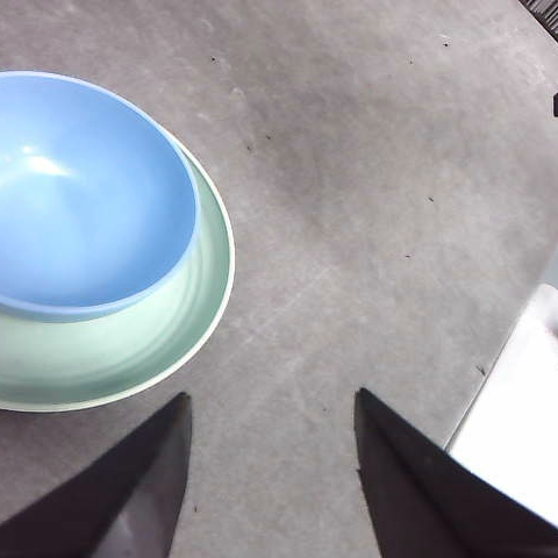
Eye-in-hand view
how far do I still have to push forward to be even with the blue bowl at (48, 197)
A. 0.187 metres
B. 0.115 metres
A
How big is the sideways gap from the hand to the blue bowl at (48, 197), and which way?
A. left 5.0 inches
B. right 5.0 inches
A
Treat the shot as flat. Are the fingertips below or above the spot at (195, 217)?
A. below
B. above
A
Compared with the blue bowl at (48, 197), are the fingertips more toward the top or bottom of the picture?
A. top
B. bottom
B
